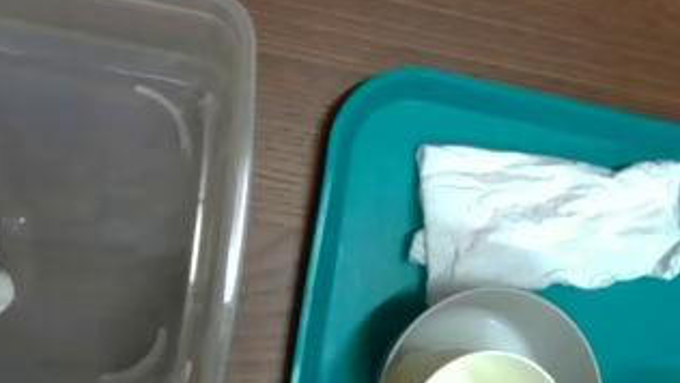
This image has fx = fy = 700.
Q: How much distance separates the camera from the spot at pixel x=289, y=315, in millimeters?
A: 366
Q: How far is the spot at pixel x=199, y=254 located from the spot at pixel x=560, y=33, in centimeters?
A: 24.3
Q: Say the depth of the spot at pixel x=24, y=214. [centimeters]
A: 33.9
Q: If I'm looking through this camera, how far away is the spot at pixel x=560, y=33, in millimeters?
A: 417
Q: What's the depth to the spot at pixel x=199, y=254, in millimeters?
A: 357
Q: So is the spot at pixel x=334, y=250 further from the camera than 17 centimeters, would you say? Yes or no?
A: yes
